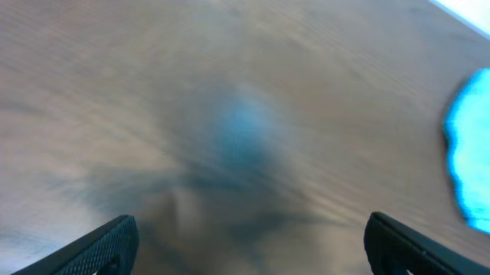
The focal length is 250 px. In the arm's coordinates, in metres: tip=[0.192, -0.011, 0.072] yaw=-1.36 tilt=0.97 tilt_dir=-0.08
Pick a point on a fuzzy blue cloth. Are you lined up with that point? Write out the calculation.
Fuzzy blue cloth: pixel (467, 123)
Spot straight below the gripper: (195, 240)
Gap right in the image ≈ 0.375 m
Gap up in the image ≈ 0.167 m
Image right, in the arm's axes = (cos(yaw), sin(yaw)) = (cos(-1.36), sin(-1.36)) = (0.209, -0.978)
Image up, in the arm's axes = (-sin(yaw), cos(yaw)) = (0.978, 0.209)
Move = gap right × image right + gap up × image up = 0.375 × (0.209, -0.978) + 0.167 × (0.978, 0.209) = (0.242, -0.332) m
Target = tip + move = (0.192, -0.011) + (0.242, -0.332) = (0.434, -0.343) m
Distance to move = √(0.242² + (-0.332)²) = 0.411 m
Lined up (within 0.02 m)? 0.411 ≥ 0.02, so no
